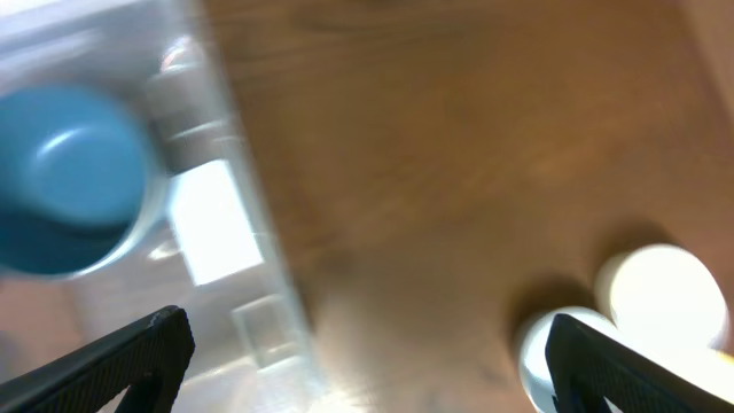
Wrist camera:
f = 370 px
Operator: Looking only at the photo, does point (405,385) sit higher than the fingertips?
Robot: No
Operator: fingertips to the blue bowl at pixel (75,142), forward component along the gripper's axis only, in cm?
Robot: 28.7cm
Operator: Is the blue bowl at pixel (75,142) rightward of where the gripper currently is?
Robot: No
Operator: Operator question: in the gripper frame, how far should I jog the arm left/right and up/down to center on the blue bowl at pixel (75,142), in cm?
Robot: Left: 29.0cm and down: 2.5cm
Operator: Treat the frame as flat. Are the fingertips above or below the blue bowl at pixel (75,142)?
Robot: Below
